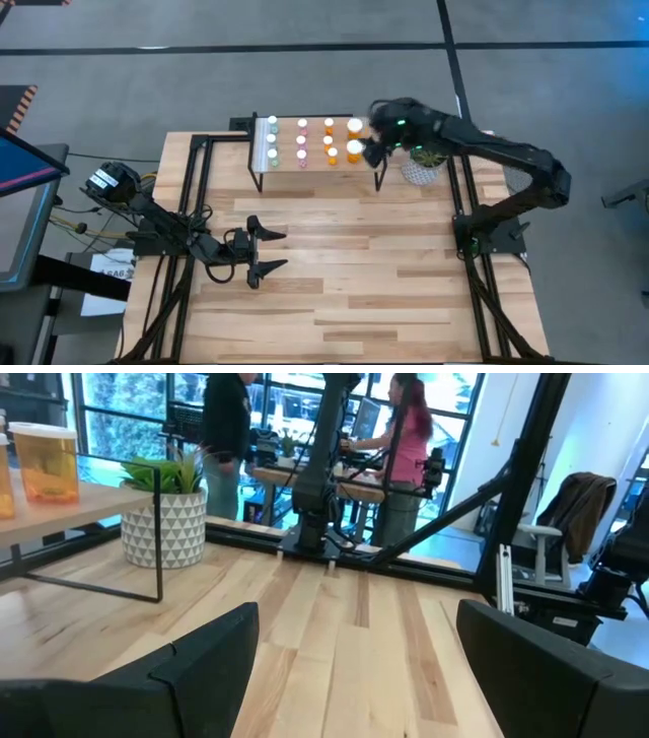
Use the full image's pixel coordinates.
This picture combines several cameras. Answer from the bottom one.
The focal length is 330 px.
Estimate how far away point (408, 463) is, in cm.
199.6
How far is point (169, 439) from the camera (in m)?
3.693
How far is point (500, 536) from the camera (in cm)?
62.3
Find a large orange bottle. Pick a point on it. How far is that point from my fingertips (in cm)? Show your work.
Where the fingertips would meet: at (358, 616), depth ~ 11.0 cm
Large orange bottle: at (46, 465), depth ~ 28.5 cm
Forward = object depth - fingertip depth = 28.5 - 11.0 = 17.5 cm
Right of the fingertips ~ -25.7 cm
Down from the fingertips ~ -10.1 cm
Total distance = sqrt(forward**2 + right**2 + down**2) = sqrt(17.5**2 + (-25.7)**2 + (-10.1)**2) = 32.7 cm
